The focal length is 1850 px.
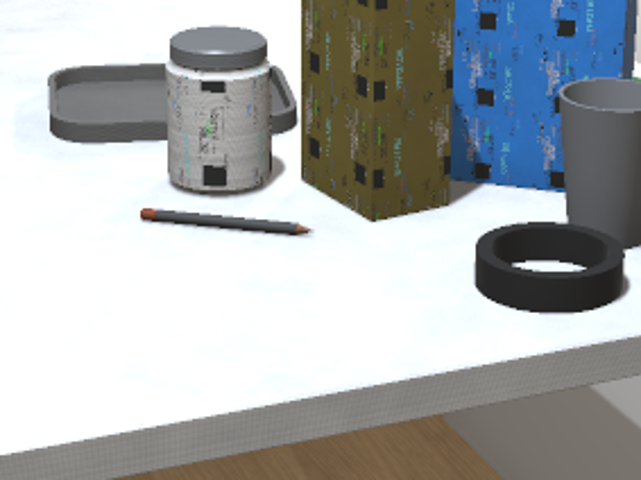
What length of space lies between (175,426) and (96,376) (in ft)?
0.233

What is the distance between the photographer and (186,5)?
5.997 ft

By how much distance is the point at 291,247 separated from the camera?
4.067 feet

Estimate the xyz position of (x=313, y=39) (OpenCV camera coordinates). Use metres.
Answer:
(-0.005, -0.142, 1.305)

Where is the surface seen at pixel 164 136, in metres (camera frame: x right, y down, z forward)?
(-0.120, -0.080, 1.443)

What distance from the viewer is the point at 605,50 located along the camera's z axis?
1.291 m

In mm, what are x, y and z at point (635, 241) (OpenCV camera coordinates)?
(212, 1, 1238)

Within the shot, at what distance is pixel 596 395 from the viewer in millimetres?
2389

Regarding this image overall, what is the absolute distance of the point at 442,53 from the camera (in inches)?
49.85

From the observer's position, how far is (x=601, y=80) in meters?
1.253

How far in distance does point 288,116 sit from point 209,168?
162 mm

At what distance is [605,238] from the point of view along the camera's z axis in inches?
46.87

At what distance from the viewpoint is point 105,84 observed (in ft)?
5.148

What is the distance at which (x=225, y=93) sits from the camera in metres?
1.298
